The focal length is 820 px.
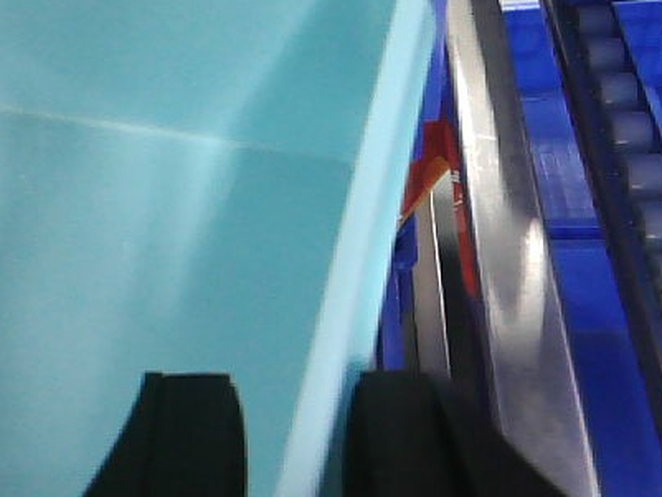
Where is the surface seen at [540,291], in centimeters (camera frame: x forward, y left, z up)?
(39.2, -9.8, -2.0)

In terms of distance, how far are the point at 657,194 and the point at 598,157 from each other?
4.4cm

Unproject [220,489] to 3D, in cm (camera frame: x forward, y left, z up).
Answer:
(8.8, 1.2, -2.6)

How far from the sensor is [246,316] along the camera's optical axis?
23.5 cm

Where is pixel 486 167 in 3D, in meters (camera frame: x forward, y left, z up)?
(0.439, -0.082, 0.043)

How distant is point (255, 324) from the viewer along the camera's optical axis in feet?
0.774

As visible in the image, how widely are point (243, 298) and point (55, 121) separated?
78 mm

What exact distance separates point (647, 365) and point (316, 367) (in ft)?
1.085

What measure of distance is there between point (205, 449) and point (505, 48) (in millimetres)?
430

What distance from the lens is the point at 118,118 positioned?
245 mm

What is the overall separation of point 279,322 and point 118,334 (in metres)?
0.046

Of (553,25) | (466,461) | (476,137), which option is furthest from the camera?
(553,25)

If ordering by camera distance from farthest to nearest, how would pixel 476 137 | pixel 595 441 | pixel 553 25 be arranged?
1. pixel 553 25
2. pixel 476 137
3. pixel 595 441

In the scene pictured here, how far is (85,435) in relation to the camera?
0.222m

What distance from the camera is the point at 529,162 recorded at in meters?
0.441

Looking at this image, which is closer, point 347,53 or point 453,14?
point 347,53

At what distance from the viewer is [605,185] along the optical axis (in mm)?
487

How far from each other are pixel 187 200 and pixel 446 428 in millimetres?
157

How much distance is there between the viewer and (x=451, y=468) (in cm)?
9.5

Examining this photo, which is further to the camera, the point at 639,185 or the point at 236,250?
the point at 639,185

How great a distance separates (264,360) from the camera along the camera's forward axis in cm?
23.6

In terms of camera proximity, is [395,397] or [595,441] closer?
[395,397]

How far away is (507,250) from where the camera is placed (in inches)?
16.01
